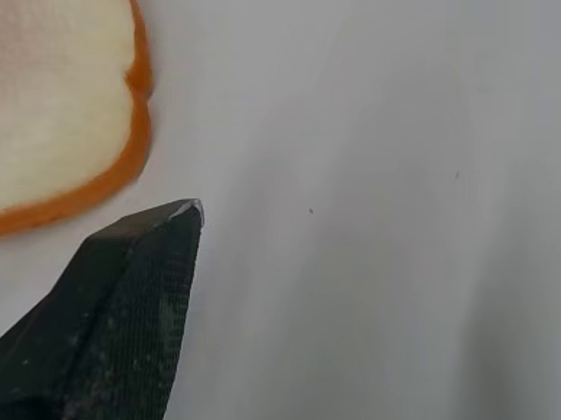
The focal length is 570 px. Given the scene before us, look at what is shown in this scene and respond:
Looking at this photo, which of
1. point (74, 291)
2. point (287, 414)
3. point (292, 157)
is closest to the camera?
point (74, 291)

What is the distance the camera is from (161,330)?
0.278 ft

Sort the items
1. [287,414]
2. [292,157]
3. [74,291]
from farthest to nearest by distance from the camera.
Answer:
[292,157], [287,414], [74,291]

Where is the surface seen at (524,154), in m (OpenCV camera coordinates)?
(0.071, -0.016, 0.161)

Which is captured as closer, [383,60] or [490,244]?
[490,244]

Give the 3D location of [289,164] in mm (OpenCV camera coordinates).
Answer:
(3, -14, 175)

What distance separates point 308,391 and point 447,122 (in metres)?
0.088

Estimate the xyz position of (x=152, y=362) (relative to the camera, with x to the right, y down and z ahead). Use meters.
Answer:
(-0.017, 0.020, 0.082)

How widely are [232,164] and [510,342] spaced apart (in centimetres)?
9.4

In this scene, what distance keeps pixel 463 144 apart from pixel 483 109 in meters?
0.014

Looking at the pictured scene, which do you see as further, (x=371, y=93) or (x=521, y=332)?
(x=371, y=93)

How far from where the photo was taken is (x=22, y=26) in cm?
20.0

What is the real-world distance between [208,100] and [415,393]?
0.362 ft

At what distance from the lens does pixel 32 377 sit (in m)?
0.062

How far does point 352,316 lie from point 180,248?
0.229 ft

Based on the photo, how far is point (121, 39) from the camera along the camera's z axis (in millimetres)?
191

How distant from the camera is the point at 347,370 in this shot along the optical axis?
145 millimetres

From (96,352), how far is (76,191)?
0.369 ft

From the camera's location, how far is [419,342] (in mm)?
146

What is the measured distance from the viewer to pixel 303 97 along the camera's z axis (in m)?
0.184

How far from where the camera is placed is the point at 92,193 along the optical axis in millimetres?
173

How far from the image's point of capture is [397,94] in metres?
0.178

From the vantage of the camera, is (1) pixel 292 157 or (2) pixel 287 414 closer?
(2) pixel 287 414
